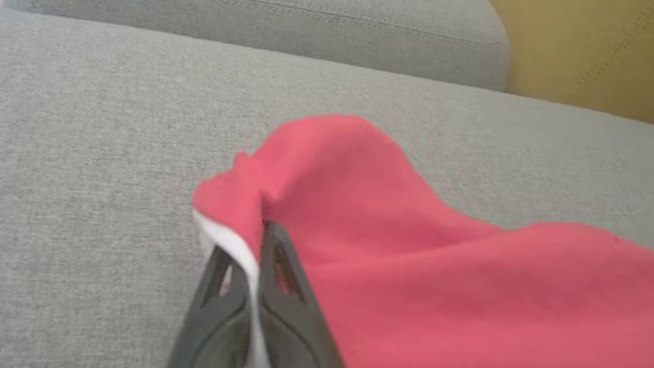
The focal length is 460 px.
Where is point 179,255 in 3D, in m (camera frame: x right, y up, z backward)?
(-0.055, -0.027, -0.166)

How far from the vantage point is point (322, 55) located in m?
0.470

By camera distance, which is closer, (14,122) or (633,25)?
(14,122)

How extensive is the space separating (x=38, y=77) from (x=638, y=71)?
604 millimetres

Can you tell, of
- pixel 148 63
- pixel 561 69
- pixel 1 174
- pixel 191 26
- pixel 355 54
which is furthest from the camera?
pixel 561 69

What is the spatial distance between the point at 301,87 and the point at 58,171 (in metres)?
0.153

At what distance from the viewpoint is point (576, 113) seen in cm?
41.5

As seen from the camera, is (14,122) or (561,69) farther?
(561,69)

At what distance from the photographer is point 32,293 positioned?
13.6 centimetres

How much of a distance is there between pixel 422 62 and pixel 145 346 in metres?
0.451

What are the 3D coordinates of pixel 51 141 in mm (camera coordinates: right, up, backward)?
(-118, 19, -181)

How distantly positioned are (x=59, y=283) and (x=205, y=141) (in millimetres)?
95

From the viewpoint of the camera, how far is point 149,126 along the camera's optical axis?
20.8 centimetres

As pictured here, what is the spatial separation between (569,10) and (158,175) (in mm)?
559

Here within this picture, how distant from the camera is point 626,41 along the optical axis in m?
0.542

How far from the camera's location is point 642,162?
36.9 centimetres

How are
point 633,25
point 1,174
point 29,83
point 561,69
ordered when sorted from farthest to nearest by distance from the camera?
point 561,69 → point 633,25 → point 29,83 → point 1,174

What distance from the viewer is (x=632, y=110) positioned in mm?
606

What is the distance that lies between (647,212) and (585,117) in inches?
4.89

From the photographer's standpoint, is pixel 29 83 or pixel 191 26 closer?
pixel 29 83

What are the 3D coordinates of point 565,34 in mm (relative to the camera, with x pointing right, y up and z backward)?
(277, 176, -584)

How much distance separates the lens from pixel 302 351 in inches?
2.79

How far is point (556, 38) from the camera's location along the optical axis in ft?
1.945
